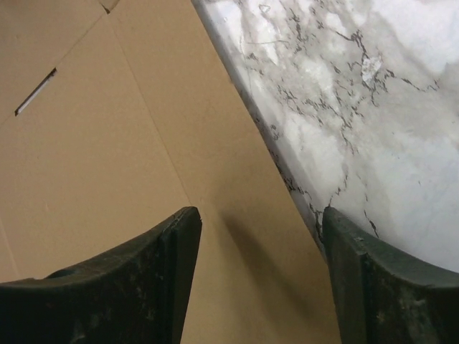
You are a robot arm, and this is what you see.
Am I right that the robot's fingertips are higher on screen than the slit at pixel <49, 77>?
No
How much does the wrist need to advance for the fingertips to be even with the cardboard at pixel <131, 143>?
6.2cm
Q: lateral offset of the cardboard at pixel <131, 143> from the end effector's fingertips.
8.5cm left
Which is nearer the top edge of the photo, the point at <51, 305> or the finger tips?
The finger tips
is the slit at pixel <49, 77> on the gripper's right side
No
